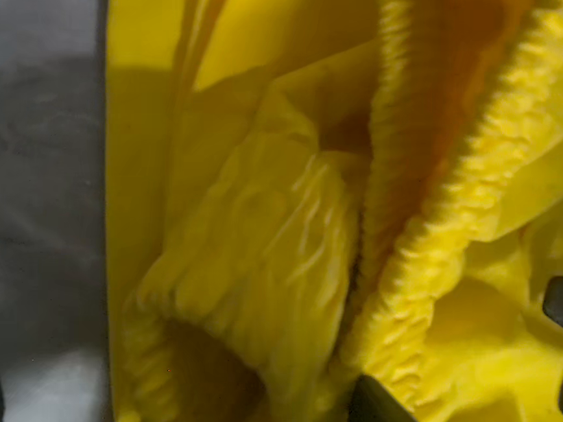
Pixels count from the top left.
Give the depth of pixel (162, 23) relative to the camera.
Approx. 9.4 cm.
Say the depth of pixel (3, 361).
Approx. 9.1 cm.
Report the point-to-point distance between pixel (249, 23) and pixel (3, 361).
Approx. 9.3 cm.
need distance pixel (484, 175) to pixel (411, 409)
Approx. 6.2 cm.
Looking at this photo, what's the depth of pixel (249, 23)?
Approx. 10.2 cm.
